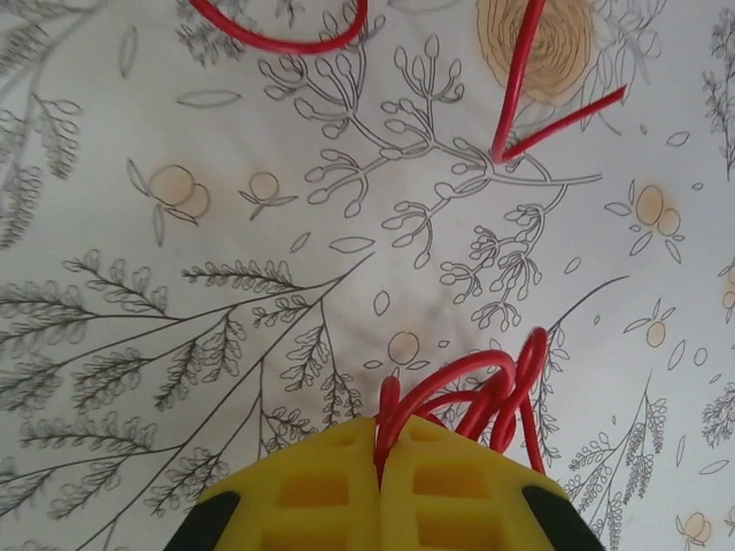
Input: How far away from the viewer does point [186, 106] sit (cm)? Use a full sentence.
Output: The camera is separated from point [186, 106] by 10.1 centimetres.
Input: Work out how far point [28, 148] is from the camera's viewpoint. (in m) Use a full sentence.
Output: Measured from the camera, point [28, 148] is 0.092 metres away.
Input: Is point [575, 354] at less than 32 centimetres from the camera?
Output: Yes.
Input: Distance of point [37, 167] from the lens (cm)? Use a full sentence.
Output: Along the camera's viewing axis, point [37, 167] is 9.3 centimetres out.
